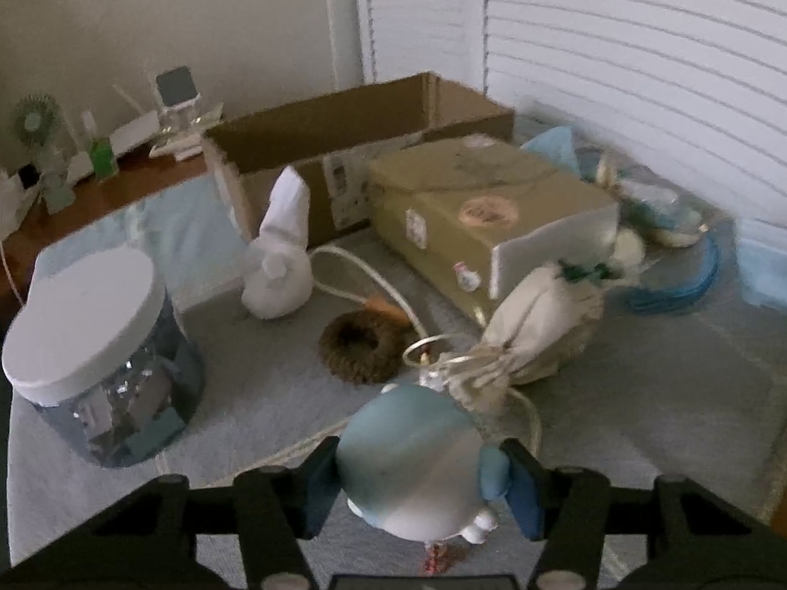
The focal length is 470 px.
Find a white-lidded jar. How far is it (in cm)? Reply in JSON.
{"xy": [98, 352], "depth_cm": 16.1}
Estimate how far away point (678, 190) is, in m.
0.375
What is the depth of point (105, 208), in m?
0.551
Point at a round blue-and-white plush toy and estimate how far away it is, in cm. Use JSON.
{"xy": [416, 465], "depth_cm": 12.4}
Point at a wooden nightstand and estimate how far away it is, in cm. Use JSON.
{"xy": [144, 176], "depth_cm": 61.6}
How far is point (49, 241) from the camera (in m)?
0.506
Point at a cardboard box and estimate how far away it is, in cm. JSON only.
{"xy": [475, 210], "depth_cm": 22.7}
